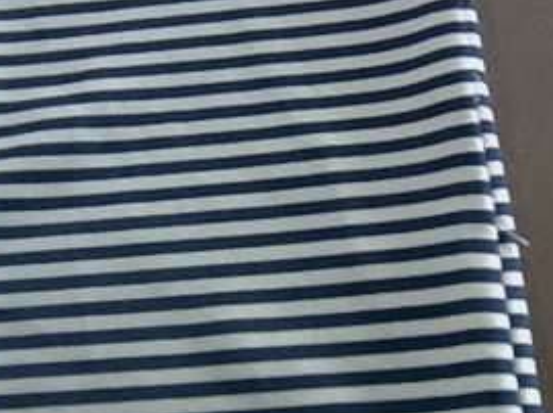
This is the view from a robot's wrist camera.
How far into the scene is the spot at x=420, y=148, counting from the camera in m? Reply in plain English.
That's 0.20 m.
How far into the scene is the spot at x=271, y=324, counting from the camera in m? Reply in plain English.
That's 0.20 m.
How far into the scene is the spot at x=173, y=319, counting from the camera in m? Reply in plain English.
That's 0.20 m.
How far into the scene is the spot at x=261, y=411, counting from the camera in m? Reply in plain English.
That's 0.19 m.
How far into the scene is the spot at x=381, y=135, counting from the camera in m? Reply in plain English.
That's 0.21 m.
